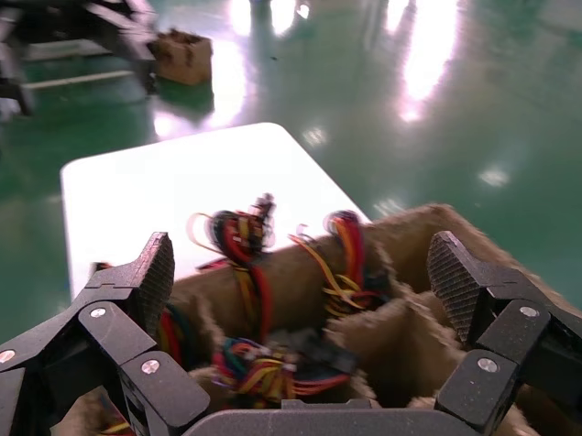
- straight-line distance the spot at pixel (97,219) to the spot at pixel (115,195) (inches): 3
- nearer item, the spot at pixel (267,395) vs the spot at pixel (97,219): spot at pixel (267,395)
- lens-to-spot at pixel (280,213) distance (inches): 33
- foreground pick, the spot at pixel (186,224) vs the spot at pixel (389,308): spot at pixel (389,308)
